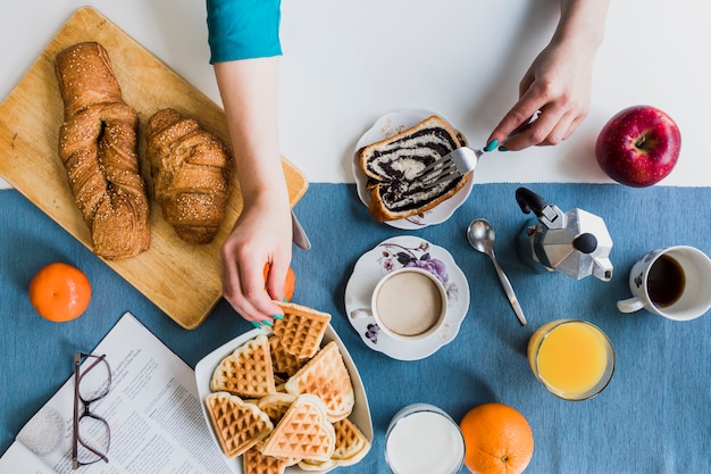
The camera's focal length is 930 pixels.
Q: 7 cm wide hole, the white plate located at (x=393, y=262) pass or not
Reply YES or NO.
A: NO
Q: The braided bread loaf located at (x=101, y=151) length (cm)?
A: 24.1
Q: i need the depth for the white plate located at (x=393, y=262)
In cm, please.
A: 107.8
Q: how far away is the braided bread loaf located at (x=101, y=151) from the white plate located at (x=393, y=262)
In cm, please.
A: 35.5
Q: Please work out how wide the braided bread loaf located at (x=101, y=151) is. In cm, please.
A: 8.3
